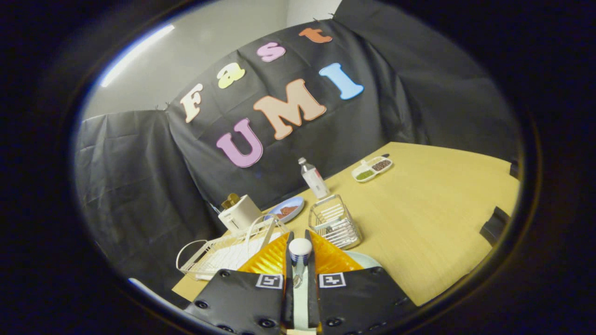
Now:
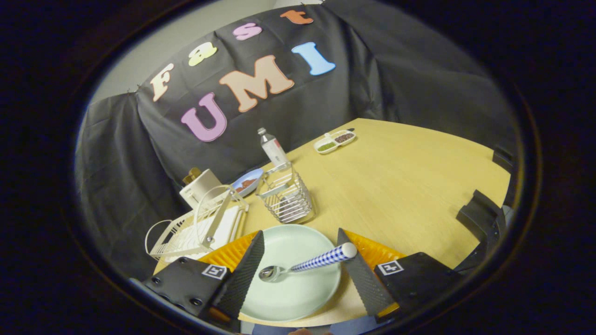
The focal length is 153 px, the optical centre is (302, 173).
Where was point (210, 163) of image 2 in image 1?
[247, 188]
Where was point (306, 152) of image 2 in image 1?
[344, 180]
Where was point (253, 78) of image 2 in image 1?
[286, 104]
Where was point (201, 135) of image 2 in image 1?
[237, 160]
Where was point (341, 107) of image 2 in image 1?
[374, 131]
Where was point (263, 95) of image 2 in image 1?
[298, 122]
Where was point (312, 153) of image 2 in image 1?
[351, 181]
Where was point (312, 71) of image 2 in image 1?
[342, 95]
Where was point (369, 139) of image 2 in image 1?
[405, 166]
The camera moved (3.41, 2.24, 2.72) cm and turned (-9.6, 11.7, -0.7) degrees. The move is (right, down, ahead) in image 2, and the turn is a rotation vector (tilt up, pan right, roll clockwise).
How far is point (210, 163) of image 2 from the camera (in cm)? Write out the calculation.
Match in image 1: (247, 188)
Lens distortion: too large to triangulate
Estimated depth: about 91.6 cm
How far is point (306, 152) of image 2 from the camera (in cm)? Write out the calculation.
Match in image 1: (344, 180)
Lens distortion: small
Without the rotation = (344, 180) rotated by (9.6, -11.7, 0.7) degrees = (312, 155)
Disparity in x = 312 - 306 = 6 px, too small to triangulate
Estimated depth: about 64.3 cm
